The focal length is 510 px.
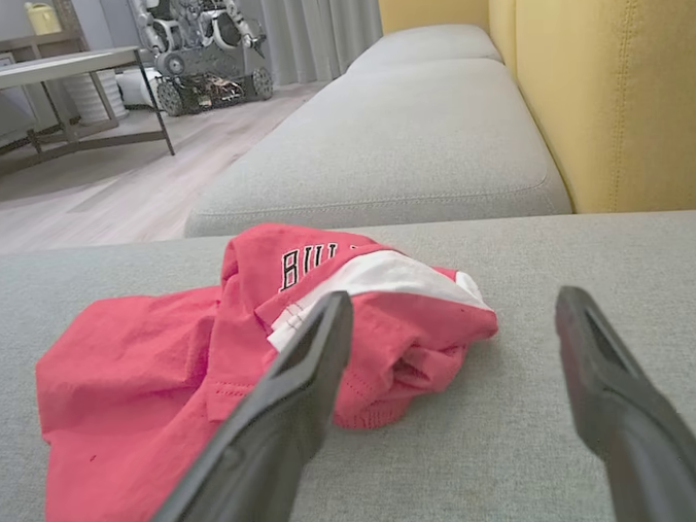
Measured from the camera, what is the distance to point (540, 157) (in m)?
0.736

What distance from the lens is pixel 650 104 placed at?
0.515m

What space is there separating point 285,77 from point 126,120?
114.2cm

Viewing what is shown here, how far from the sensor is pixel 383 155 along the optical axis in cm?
77.3

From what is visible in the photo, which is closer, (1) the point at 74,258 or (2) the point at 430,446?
(2) the point at 430,446

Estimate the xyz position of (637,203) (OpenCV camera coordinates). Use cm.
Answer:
(35.5, -7.2, 57.3)

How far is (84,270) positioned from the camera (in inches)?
21.79

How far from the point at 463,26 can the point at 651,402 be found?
109.27 inches

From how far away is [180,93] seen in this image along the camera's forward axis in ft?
11.200

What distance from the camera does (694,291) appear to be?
1.044ft

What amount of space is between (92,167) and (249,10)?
1898 mm

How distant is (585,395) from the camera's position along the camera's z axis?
80 mm

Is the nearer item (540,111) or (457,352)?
(457,352)

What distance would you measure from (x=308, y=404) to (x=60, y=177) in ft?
8.867

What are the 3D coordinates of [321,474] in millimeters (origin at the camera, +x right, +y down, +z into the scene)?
(-13, 107, 261)

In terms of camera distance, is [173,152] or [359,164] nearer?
[359,164]

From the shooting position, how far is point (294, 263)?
0.293 m

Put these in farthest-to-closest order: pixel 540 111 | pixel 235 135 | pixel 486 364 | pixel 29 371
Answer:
pixel 235 135, pixel 540 111, pixel 29 371, pixel 486 364

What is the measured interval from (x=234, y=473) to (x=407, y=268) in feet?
0.675

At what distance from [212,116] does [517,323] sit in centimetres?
315.7

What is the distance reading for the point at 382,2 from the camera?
9.370 feet

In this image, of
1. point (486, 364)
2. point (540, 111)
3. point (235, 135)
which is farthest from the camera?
point (235, 135)

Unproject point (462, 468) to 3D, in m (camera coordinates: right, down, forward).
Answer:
(0.056, 0.103, 0.243)
